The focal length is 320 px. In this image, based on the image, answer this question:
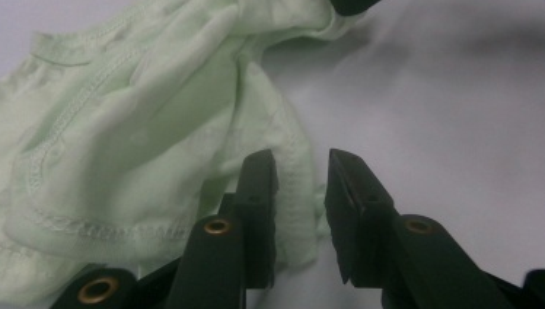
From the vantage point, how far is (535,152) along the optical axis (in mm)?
145

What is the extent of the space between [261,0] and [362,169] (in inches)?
3.70

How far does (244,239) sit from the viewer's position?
0.072m

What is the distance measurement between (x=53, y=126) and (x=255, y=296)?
94 mm

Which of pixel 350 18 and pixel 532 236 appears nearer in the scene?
pixel 532 236

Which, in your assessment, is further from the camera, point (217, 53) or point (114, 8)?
point (114, 8)

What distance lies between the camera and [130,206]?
9.0 centimetres

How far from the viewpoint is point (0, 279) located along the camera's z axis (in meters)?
0.102

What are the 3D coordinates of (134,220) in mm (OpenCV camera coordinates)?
(-39, 19, 89)

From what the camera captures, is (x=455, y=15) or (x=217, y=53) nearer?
(x=217, y=53)

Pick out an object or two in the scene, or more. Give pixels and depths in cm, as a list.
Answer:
- garment [143,114]: 9.9 cm

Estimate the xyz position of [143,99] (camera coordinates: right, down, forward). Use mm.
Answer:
(-41, -17, 99)

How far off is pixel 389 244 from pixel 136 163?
0.075 metres

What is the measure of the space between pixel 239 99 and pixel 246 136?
2.0cm

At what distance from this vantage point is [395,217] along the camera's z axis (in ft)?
0.232

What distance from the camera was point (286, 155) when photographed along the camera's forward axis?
10.8 cm

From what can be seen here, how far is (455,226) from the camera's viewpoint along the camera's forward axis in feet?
0.397

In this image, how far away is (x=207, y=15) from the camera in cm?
13.2
